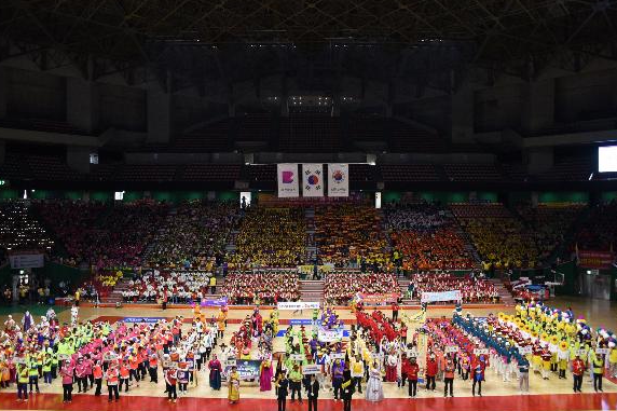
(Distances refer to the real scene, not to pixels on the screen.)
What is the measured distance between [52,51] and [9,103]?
5633 millimetres

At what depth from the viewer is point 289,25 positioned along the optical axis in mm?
46790

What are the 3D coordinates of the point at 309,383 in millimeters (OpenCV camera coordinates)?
(18, 5985, 20468)

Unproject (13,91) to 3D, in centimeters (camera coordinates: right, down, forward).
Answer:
(-2485, -963, 5138)

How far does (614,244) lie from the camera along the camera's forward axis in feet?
150

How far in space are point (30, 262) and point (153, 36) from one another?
19.6 meters

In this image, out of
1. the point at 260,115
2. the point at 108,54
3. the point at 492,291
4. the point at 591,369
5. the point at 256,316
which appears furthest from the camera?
the point at 260,115

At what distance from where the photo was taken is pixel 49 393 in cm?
2239

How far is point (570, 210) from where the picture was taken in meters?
54.2

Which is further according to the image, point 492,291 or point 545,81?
point 545,81

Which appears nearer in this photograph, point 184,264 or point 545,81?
point 184,264

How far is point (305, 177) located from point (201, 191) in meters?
17.0

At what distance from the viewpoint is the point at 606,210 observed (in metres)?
50.8

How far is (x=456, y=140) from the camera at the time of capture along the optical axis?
61772mm

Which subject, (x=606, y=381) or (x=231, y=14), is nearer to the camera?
(x=606, y=381)

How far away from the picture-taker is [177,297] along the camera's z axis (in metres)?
41.7

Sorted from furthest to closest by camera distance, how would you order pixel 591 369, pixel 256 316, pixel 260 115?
pixel 260 115
pixel 256 316
pixel 591 369

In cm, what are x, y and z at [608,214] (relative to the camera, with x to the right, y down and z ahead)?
(2475, 71, 5014)

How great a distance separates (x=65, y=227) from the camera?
49406mm

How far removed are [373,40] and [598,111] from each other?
798 inches

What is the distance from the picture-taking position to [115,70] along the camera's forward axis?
54751 millimetres

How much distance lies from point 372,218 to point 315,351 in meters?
31.9

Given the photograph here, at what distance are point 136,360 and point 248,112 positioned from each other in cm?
4458
